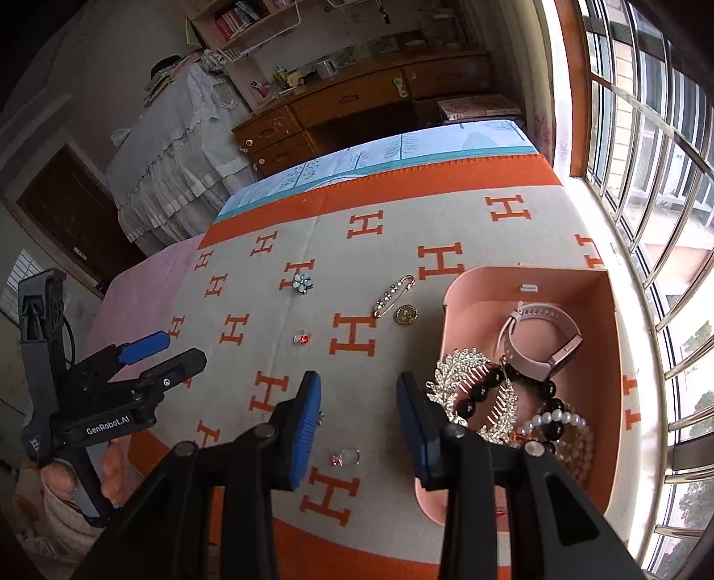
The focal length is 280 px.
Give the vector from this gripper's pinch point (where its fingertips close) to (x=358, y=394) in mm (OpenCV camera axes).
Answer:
(-1, 37, 94)

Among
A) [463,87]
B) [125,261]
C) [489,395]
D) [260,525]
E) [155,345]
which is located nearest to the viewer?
[260,525]

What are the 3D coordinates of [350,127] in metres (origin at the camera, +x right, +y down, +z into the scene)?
(-0.032, -0.825, 1.059)

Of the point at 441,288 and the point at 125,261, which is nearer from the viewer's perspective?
the point at 441,288

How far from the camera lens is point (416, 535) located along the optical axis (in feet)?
0.47

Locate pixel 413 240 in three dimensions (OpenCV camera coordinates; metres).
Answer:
(0.060, -0.073, 0.287)

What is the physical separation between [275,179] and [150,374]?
1.713 ft

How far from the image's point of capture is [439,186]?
31.8 centimetres

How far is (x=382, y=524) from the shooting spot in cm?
15.8

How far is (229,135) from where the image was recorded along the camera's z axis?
3.627ft

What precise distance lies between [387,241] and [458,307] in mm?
129

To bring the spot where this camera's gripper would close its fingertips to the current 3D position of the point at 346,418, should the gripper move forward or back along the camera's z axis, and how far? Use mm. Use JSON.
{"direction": "forward", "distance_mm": 87}

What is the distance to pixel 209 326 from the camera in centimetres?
35.6

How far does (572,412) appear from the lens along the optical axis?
0.460ft

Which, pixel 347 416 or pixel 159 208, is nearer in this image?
pixel 347 416

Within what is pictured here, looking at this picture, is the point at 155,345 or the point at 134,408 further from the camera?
the point at 155,345

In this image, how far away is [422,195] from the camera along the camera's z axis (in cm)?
32.0

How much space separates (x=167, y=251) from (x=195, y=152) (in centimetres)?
56.1

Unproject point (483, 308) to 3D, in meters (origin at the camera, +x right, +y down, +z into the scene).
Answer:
(0.106, 0.001, 0.214)

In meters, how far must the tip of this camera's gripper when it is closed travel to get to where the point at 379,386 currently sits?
0.10

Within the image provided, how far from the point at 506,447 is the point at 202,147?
152.5 centimetres

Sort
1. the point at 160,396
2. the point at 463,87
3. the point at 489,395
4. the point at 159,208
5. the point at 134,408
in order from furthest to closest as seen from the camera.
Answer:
the point at 159,208 > the point at 463,87 > the point at 489,395 > the point at 160,396 > the point at 134,408

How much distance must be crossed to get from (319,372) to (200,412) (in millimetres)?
180

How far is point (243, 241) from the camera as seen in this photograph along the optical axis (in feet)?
1.44

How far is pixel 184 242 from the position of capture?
917 millimetres

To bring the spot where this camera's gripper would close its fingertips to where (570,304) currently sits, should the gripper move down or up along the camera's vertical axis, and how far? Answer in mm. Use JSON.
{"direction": "up", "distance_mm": 39}

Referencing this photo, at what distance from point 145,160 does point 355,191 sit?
5.832 feet
